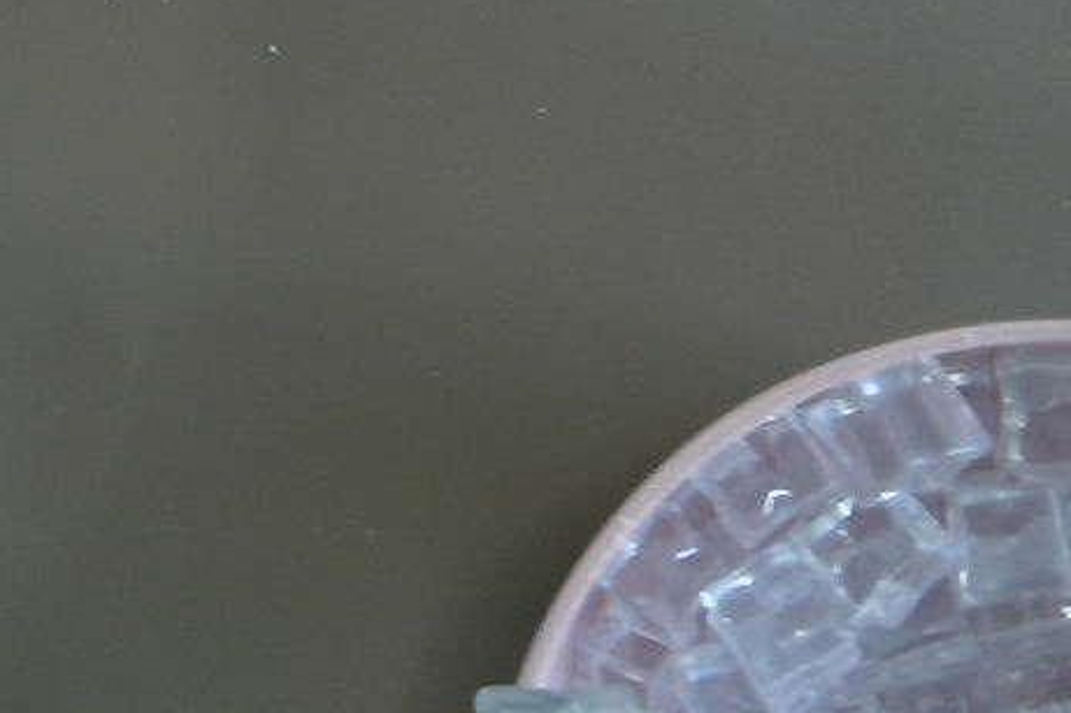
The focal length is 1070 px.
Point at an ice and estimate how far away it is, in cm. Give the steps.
Pixel: (897, 430)
Edge pixels: (841, 468), (957, 390)
Apparent span = √((957 - 841)² + (468 - 390)²) = 140 px
Real span ≈ 2.7 cm
Distance from the camera = focal length × real span / apparent span = 1070 × 2.7 / 140 = 20.6 cm
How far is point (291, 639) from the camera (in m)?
0.294
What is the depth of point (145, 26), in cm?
29.7
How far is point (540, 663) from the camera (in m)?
0.196
